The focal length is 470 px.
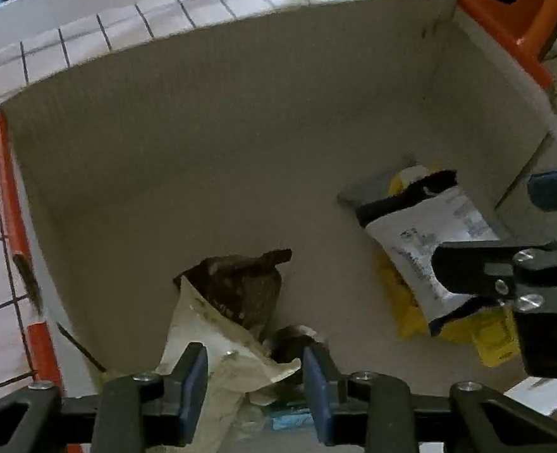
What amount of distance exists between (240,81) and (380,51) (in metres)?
0.093

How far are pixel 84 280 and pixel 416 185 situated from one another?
19.1 centimetres

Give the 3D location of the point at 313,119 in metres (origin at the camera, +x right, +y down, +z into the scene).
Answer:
(0.023, -0.068, 0.298)

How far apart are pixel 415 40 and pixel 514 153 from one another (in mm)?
95

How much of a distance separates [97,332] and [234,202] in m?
0.112

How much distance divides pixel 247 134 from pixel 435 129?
5.56 inches

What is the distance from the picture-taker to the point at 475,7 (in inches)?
9.93

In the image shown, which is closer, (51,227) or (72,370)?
(72,370)

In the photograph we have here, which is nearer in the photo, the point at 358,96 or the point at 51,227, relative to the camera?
the point at 51,227

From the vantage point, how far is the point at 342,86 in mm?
286

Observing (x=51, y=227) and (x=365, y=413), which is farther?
(x=51, y=227)

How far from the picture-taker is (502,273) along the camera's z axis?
0.419 ft

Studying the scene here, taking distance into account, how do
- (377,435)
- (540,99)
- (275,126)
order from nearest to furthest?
1. (377,435)
2. (540,99)
3. (275,126)

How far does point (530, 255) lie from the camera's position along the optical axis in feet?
0.381

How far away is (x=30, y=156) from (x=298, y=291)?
0.527ft

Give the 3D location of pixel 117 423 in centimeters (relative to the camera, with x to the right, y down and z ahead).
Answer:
(-2.9, 3.6, 7.7)

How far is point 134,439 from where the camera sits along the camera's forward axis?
0.237 feet

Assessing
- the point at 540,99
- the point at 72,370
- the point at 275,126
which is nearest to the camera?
the point at 72,370

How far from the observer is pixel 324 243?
27.9 centimetres

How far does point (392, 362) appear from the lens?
0.245 metres

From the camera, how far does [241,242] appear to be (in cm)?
27.4

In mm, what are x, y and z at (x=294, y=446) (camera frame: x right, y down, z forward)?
(9, 109, 218)

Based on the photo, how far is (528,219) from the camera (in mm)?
272
